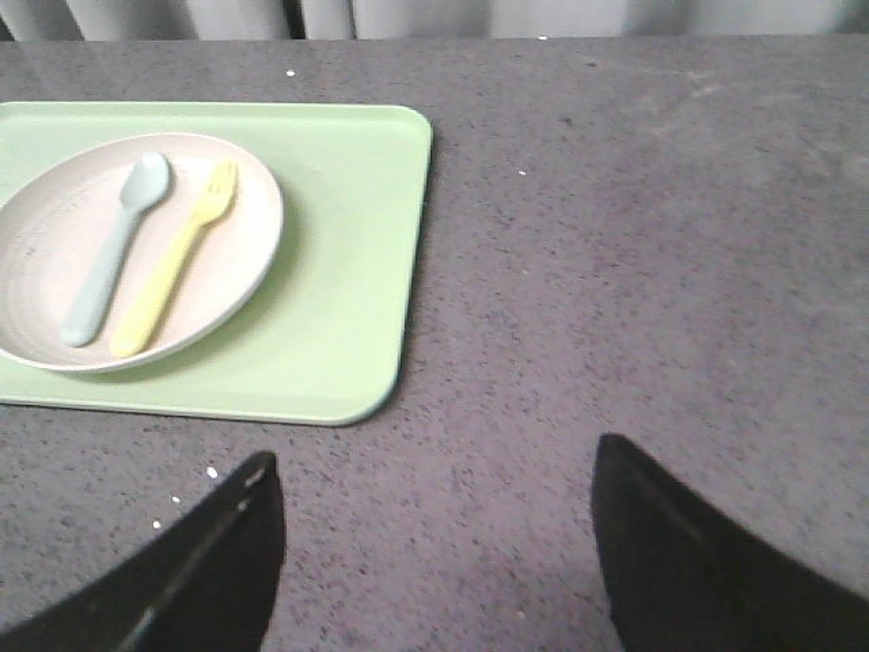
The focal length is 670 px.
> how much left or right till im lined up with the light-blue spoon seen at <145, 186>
8 in left.
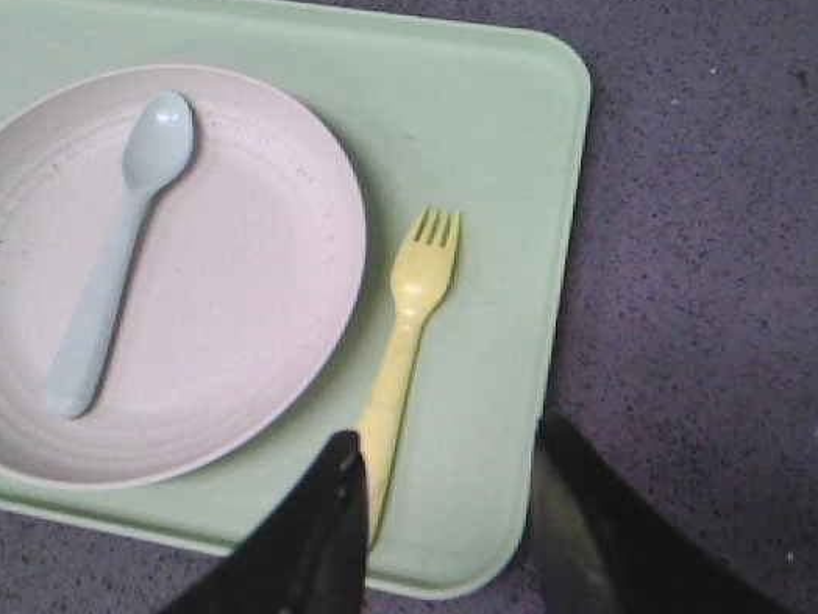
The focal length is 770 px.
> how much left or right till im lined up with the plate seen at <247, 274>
4 in left.
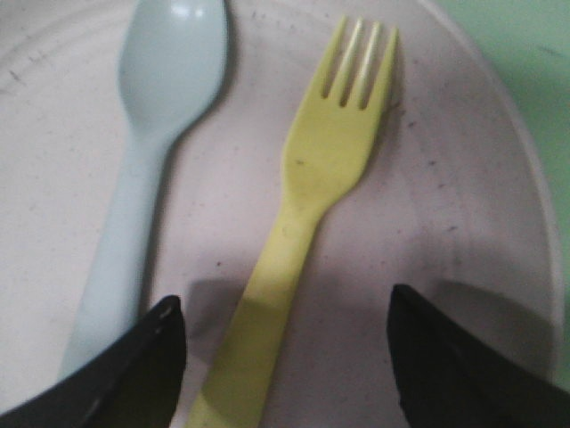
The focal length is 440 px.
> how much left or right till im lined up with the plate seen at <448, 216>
2 in right.
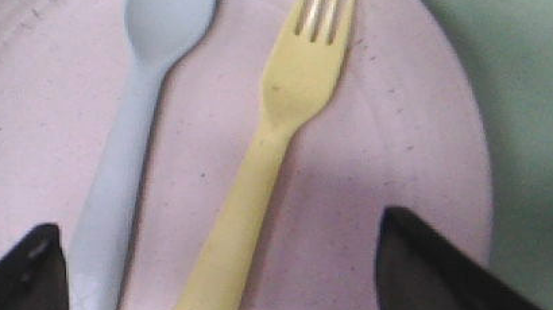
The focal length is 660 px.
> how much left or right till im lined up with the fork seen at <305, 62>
1 in right.
